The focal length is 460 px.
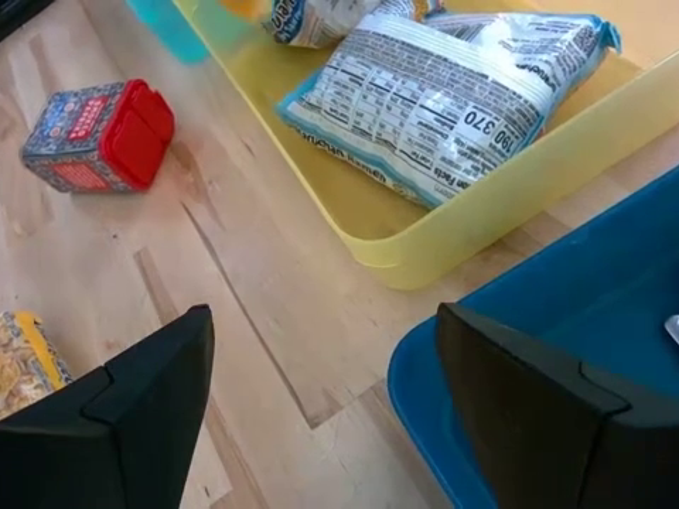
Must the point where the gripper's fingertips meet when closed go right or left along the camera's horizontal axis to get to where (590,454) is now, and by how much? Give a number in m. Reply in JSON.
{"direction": "right", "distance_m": 0.037}

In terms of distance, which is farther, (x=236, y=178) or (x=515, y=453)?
(x=236, y=178)

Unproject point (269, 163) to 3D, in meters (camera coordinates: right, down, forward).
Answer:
(-0.044, -0.057, 0.283)

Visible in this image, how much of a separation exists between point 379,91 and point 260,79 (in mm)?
135

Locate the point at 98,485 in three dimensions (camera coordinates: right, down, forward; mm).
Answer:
(-29, 28, 52)

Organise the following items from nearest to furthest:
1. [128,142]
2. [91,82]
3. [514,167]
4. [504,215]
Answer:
1. [514,167]
2. [504,215]
3. [128,142]
4. [91,82]

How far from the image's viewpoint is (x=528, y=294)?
15.8 cm

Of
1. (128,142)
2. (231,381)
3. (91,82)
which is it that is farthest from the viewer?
(91,82)

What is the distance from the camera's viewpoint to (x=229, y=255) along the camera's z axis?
0.26 metres

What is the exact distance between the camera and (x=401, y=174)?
21.9 centimetres

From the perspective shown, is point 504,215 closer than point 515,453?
No

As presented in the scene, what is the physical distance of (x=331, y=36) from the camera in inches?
11.57

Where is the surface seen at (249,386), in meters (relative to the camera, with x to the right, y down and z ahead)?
(-0.044, 0.064, 0.220)

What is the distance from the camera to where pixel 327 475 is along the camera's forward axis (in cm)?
19.4

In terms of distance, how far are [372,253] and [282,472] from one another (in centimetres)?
10.6

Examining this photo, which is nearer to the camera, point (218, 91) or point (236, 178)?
point (236, 178)

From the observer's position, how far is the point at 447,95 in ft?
0.66

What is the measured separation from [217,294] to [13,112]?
0.33 metres

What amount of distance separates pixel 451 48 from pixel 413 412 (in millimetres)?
155

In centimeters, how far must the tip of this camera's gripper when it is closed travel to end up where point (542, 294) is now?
8.9

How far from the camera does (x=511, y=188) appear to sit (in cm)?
17.8

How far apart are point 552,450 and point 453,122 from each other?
0.15 m

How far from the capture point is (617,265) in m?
0.18

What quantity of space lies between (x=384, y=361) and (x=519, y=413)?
127mm

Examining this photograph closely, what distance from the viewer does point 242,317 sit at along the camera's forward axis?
0.782 ft

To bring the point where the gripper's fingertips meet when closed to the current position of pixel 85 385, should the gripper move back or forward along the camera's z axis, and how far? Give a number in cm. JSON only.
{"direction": "back", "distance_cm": 4.5}

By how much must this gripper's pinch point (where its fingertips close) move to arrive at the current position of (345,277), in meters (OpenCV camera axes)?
(0.004, -0.006, 0.123)
